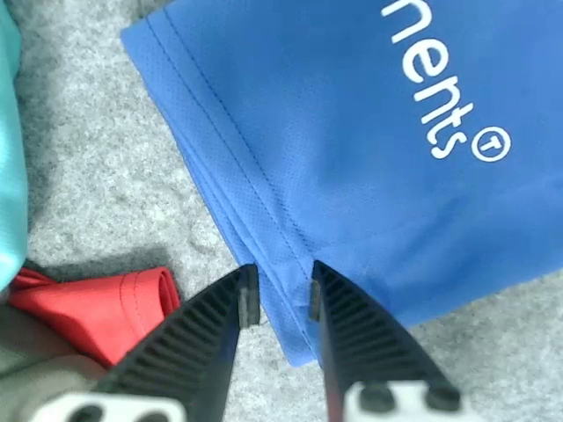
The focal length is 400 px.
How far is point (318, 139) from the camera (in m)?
0.140
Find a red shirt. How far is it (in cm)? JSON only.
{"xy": [97, 302], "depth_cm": 14.8}
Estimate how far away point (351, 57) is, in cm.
13.1
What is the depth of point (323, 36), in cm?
12.7
